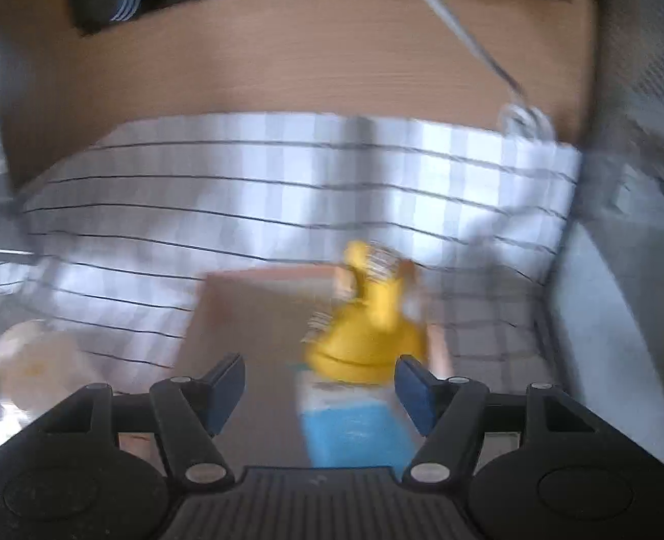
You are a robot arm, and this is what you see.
> I'd like the distance from the camera to the pink box located at (x=257, y=305).
About 0.345 m
> How far does the yellow plush toy located at (x=367, y=331) lie from the point of view of this shot?
About 0.261 m
> What's the camera's distance to the spot at pixel (x=254, y=350)?
About 0.331 m
> Tell me the distance between the camera and the spot at pixel (x=461, y=278).
About 0.383 m
> Say the depth of the spot at pixel (x=543, y=129).
About 0.264 m
> So how far away from us is the spot at pixel (x=150, y=158) in this picture?
About 0.388 m
